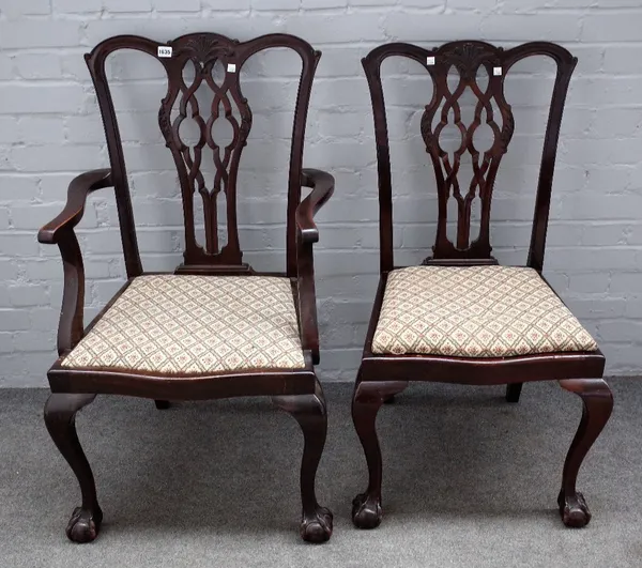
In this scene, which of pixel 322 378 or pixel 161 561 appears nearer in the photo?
pixel 161 561

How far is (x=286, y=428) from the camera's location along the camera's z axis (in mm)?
2256

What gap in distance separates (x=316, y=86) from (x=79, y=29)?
0.60 m

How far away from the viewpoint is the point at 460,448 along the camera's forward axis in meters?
2.16

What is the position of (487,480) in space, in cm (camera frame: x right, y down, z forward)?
(40, 48, 203)

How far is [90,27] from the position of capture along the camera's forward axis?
205cm

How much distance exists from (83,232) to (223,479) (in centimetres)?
77

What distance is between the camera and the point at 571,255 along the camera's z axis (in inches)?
91.6

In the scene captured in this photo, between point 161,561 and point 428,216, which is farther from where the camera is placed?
point 428,216

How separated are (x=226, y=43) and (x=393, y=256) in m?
0.68

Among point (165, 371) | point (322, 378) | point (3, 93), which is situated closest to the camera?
point (165, 371)

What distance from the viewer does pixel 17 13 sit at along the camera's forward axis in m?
2.03

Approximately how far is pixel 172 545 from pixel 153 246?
82cm

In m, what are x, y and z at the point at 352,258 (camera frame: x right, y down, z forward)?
(0.09, -0.07, 2.32)

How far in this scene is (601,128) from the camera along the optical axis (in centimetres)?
217

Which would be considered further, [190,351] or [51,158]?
[51,158]

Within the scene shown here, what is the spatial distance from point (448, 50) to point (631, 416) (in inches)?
43.6

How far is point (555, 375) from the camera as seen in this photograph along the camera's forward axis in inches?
67.9

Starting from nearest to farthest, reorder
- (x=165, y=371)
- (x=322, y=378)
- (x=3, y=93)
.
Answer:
1. (x=165, y=371)
2. (x=3, y=93)
3. (x=322, y=378)

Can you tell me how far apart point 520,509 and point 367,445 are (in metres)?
0.41

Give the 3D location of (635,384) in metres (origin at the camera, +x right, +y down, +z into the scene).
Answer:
(0.92, 0.29, 2.45)

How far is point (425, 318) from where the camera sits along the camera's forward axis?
177cm

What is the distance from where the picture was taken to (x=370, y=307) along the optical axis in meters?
2.38
